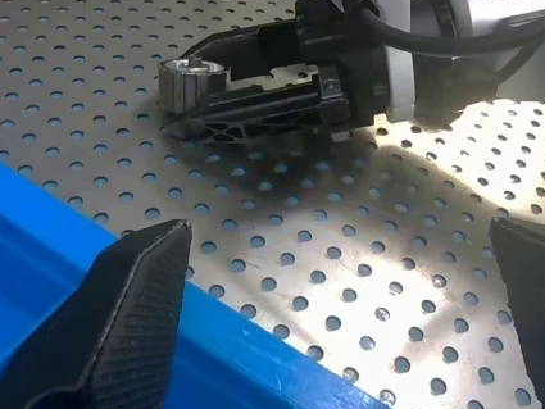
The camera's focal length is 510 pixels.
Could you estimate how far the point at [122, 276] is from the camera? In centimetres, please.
About 7.6 centimetres.
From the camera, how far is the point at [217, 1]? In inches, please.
Estimated at 13.5 inches.
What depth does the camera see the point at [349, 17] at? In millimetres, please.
Around 183 millimetres.
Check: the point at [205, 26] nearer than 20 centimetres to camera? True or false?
False
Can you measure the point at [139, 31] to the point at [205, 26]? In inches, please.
1.7 inches
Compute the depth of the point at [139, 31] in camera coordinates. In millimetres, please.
Roughly 307 millimetres.
